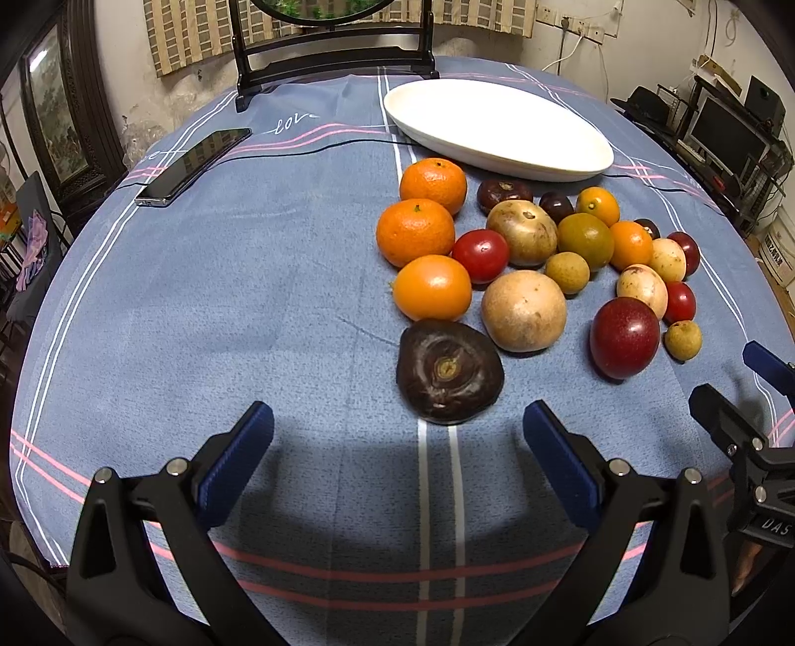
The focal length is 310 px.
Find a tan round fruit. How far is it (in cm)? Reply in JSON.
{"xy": [522, 308], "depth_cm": 12.9}
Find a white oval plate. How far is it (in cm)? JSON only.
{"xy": [501, 128], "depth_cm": 28.9}
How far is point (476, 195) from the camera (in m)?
0.207
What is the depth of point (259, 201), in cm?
21.6
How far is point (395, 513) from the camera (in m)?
0.101
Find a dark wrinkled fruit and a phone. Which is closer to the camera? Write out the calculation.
Dark wrinkled fruit: at (451, 375), depth ≈ 12.0 cm
Phone: at (186, 169), depth ≈ 25.2 cm
Comparison: 12.0 < 25.2
Answer: dark wrinkled fruit
